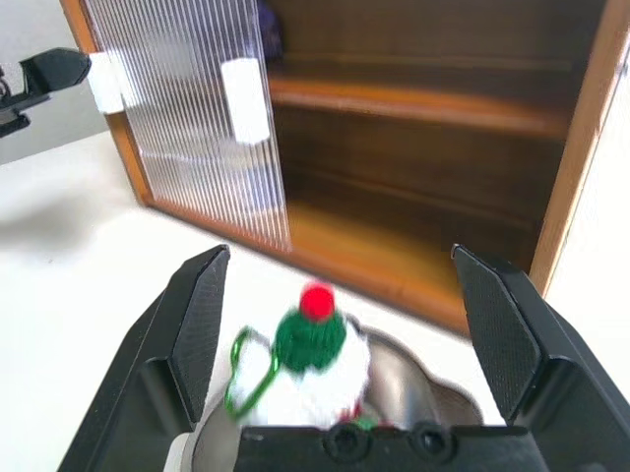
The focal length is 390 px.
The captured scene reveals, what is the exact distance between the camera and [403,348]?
257mm

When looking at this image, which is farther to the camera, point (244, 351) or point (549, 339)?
point (244, 351)

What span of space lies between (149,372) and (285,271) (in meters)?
0.311

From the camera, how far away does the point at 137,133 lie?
422mm

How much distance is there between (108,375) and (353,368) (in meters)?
0.149

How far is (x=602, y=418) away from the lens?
0.062 meters

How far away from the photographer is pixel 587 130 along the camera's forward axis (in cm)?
18.8

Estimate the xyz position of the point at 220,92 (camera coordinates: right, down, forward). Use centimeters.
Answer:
(-7.4, -11.7, 31.7)

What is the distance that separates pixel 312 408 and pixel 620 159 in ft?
0.718

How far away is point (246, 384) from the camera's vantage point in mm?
188

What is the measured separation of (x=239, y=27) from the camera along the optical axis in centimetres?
27.2

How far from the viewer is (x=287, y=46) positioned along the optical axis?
1.394 ft

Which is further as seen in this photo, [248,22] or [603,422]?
[248,22]

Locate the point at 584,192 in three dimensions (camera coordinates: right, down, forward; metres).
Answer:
(0.154, -0.024, 0.215)

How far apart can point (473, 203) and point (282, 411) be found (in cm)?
32.4

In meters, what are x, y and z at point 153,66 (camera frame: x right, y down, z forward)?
(-0.140, -0.152, 0.344)

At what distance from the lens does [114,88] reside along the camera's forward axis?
393mm

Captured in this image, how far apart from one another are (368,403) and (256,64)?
245mm

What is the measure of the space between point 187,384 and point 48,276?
1.378 ft

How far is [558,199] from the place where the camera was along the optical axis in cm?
21.5

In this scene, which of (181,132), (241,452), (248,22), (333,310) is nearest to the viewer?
(241,452)

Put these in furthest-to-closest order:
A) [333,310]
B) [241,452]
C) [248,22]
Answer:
[248,22]
[333,310]
[241,452]
